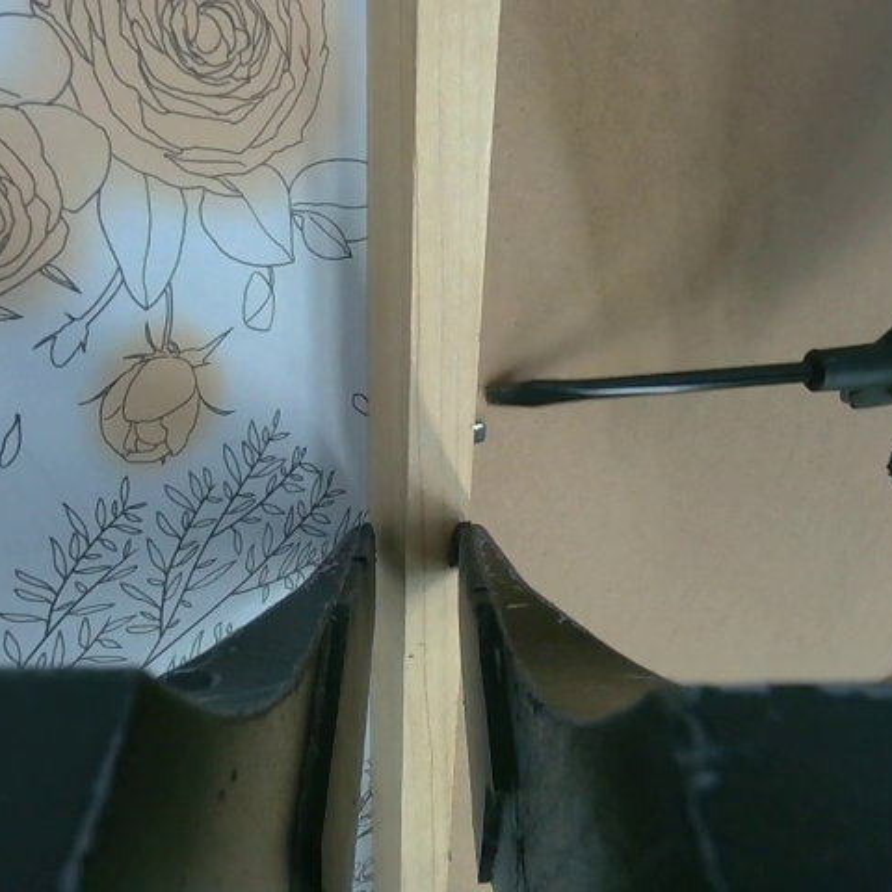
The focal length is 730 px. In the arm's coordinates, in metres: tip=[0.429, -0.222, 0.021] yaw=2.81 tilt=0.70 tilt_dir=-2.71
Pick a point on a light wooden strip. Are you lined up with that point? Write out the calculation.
Light wooden strip: pixel (432, 47)
Spot straight below the gripper: (413, 544)
Offset right in the picture ≈ 0.001 m
Offset up in the picture ≈ 0.089 m
Picture right, in the arm's axes = (cos(yaw), sin(yaw)) = (cos(2.81), sin(2.81)) = (-0.946, 0.326)
Picture up, in the arm's axes = (-sin(yaw), cos(yaw)) = (-0.326, -0.946)
Move = offset right × picture right + offset up × picture up = 0.001 × (-0.946, 0.326) + 0.089 × (-0.326, -0.946) = (-0.030, -0.084) m
New position = tip + move = (0.429, -0.222) + (-0.030, -0.084) = (0.399, -0.306) m
Length of the move = √((-0.030)² + (-0.084)²) = 0.089 m
Lined up (within 0.02 m)? 0.089 ≥ 0.02, so no
